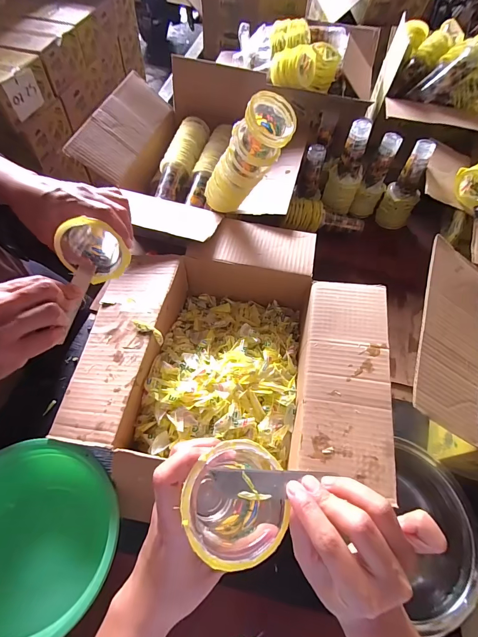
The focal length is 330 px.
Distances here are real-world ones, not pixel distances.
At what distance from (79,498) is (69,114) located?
1.348 metres

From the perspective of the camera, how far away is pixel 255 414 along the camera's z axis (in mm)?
492

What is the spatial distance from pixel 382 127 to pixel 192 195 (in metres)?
0.580

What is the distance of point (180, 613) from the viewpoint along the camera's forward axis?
0.221 metres

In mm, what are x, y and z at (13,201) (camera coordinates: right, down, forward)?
(-241, -125, 349)

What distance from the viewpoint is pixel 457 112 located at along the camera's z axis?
0.835 metres

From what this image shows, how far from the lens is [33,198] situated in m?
0.338

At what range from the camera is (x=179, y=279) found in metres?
0.577

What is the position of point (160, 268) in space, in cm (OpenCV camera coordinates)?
(-13.8, -8.7, 57.3)

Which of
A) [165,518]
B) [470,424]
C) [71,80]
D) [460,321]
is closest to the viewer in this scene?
[165,518]

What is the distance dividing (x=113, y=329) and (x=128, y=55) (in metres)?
1.727

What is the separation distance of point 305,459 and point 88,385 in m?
0.327

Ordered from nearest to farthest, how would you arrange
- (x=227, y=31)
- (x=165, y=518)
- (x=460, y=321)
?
(x=165, y=518), (x=460, y=321), (x=227, y=31)

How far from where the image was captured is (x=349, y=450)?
0.419 m

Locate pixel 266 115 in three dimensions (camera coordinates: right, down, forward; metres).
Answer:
(0.040, -0.301, 0.484)

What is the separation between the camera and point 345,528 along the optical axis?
0.636 feet

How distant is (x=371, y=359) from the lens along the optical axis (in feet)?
1.566

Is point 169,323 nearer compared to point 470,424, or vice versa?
point 470,424

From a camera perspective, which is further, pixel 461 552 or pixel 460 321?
pixel 460 321

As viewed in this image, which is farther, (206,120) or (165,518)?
(206,120)

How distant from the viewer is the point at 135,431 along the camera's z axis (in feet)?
1.593

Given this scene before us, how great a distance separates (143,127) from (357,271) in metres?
0.615

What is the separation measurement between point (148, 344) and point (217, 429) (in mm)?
162
